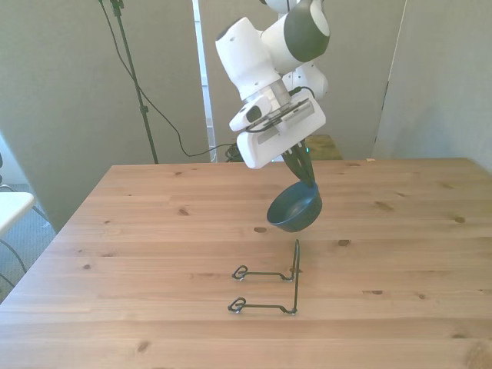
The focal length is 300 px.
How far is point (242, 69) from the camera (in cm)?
54.3
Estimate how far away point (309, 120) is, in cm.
61.3
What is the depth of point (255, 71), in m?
0.544
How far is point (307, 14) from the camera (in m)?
0.526
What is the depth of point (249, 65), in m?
0.540
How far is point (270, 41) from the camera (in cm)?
57.6
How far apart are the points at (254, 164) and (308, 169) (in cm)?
12.5
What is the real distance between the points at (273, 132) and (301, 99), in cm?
9.6
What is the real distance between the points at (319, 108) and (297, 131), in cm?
7.4
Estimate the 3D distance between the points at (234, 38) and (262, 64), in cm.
6.6
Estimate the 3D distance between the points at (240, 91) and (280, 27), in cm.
13.6
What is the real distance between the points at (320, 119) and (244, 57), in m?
0.202
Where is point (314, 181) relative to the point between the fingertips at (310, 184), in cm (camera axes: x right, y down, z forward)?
0.6, -0.5, -0.9
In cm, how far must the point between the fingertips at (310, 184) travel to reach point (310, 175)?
2.1
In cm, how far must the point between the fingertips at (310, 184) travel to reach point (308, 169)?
3.3
